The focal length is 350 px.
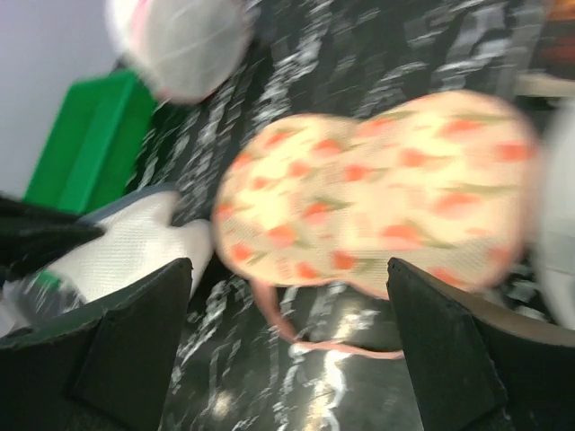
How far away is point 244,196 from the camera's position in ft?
1.26

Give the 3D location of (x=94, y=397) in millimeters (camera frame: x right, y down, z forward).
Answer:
(-43, 39, 76)

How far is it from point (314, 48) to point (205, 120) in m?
0.19

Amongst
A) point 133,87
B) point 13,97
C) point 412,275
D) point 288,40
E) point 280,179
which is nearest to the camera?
point 412,275

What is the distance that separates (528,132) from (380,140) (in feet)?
0.36

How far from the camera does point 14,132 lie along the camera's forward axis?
683 mm

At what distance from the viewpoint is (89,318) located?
0.08 m

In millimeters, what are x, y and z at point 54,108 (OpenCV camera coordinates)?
(-493, -232, 724)

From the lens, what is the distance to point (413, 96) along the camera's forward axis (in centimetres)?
36.2

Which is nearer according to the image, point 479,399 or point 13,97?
point 479,399

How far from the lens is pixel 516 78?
0.31m

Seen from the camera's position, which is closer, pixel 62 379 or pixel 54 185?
pixel 62 379

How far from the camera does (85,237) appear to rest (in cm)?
32.2

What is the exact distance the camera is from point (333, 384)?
32.3 cm

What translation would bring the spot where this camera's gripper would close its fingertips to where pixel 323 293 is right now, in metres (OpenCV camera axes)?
(0.035, 0.055, 0.204)

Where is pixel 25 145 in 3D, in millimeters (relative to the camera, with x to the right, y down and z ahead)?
(-535, -150, 701)

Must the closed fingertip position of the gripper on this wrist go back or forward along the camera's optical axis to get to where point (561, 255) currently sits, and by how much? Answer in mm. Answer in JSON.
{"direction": "forward", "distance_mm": 57}

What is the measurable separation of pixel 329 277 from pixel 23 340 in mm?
268

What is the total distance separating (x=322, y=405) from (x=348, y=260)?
140 mm

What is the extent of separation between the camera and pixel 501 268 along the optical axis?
0.773 ft

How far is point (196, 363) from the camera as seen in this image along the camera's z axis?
0.41 metres

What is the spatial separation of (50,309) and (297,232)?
54.8cm

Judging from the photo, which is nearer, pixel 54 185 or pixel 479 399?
pixel 479 399

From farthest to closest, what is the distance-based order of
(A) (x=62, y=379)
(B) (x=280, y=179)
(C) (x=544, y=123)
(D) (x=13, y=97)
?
(D) (x=13, y=97) > (B) (x=280, y=179) > (C) (x=544, y=123) > (A) (x=62, y=379)

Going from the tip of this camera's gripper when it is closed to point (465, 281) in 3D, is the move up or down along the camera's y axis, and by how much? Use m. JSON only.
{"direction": "down", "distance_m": 0.024}

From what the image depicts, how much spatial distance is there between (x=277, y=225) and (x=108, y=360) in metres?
0.28

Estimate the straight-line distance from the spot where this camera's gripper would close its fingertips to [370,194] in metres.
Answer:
0.17
